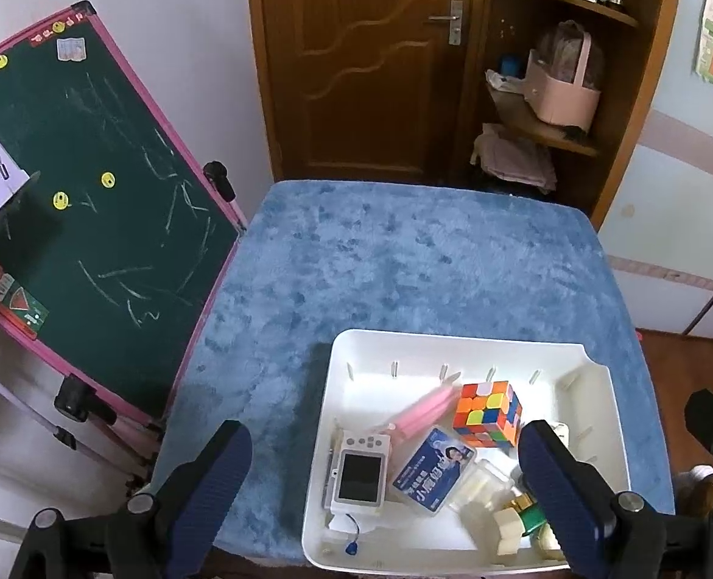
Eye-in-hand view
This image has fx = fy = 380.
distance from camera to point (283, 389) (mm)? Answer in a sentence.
Its depth is about 418 millimeters.
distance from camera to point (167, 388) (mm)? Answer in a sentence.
Its depth is about 559 millimeters.
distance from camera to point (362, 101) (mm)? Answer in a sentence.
Its depth is about 1387 millimeters.
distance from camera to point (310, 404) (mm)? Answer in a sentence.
Its depth is about 404 millimeters.
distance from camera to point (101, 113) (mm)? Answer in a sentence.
Its depth is about 460 millimeters.
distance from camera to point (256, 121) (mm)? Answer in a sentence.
Its depth is about 1473 millimeters.
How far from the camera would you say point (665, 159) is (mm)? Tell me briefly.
644 millimeters or so.
